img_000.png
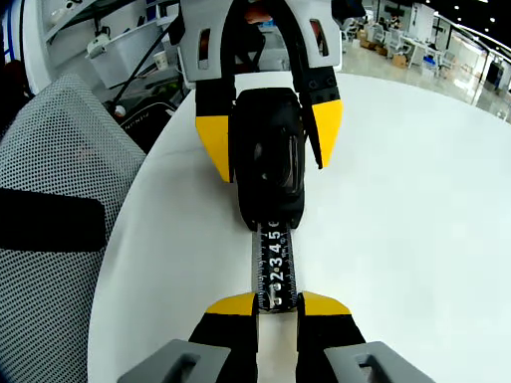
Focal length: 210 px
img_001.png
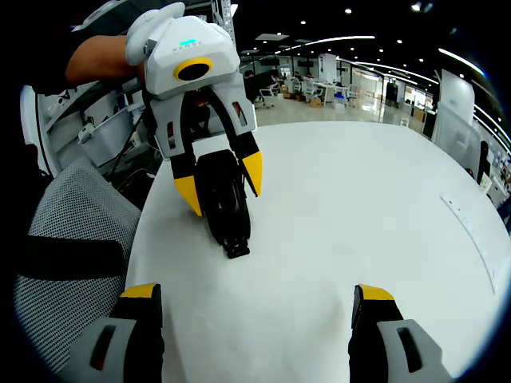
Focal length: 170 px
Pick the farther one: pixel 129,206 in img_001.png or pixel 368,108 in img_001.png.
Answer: Pixel 368,108 in img_001.png.
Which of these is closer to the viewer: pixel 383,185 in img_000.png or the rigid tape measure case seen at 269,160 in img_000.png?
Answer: The rigid tape measure case seen at 269,160 in img_000.png.
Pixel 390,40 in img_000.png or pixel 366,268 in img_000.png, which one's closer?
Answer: Pixel 366,268 in img_000.png.
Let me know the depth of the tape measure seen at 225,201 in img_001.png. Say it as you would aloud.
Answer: Fifteen centimetres.
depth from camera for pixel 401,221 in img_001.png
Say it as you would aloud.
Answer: Eighteen centimetres.
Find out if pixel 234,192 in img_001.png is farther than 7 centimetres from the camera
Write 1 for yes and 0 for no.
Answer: 1
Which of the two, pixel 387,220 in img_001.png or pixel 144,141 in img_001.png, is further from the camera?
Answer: Pixel 144,141 in img_001.png.
